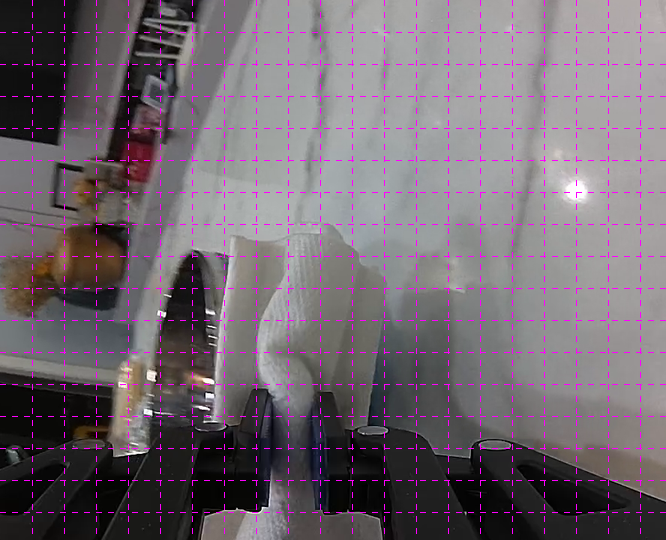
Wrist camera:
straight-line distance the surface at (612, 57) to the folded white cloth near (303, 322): 103 millimetres
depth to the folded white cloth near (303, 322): 133 millimetres
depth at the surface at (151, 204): 1954 millimetres
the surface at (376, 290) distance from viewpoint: 156 millimetres
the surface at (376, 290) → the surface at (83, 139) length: 2101 millimetres
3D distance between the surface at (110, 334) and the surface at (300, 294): 2766 millimetres
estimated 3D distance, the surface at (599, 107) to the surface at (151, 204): 1976 millimetres
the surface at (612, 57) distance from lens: 122 millimetres
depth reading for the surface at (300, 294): 135 millimetres
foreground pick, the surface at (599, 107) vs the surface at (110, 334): The surface at (599, 107)
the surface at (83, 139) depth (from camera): 1956 millimetres
